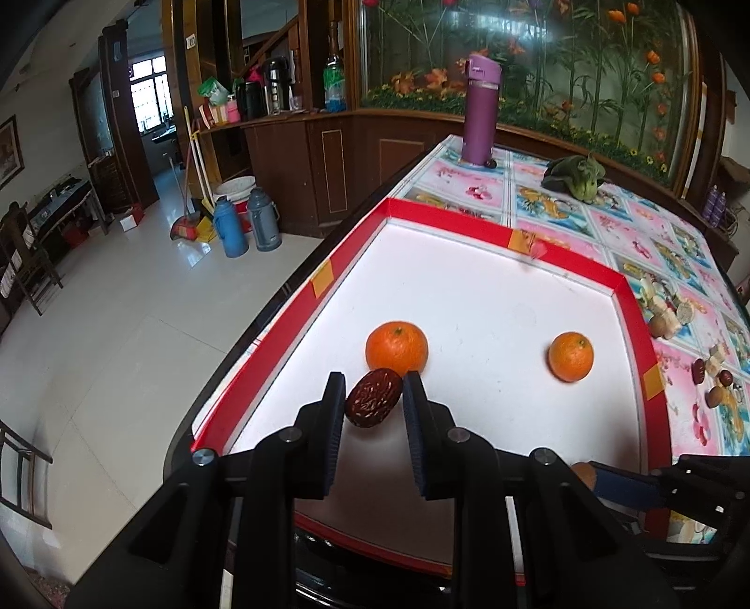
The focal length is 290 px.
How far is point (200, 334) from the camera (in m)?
1.149
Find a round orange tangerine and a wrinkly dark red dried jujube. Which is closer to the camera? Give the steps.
Round orange tangerine: at (396, 348), depth ~ 14.1 cm
Wrinkly dark red dried jujube: at (374, 404), depth ~ 11.5 cm
Comparison: 11.5 < 14.1
Closer to the camera: wrinkly dark red dried jujube
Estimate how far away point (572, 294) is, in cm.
21.9
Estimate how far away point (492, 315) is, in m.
0.196
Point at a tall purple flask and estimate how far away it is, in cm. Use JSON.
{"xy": [480, 122], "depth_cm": 42.1}
